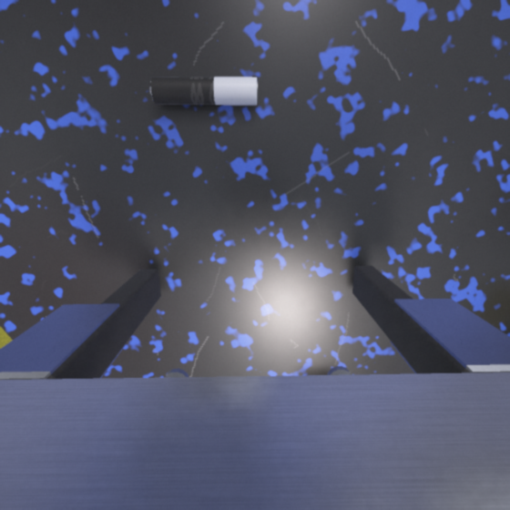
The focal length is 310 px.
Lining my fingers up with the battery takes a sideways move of 21 millimetres to the left.
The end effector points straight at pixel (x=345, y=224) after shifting 43 millimetres to the right and 27 millimetres up.
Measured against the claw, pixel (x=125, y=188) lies left.
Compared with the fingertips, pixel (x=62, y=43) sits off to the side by 83 millimetres to the left.
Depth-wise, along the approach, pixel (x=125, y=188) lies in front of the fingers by 7 millimetres.
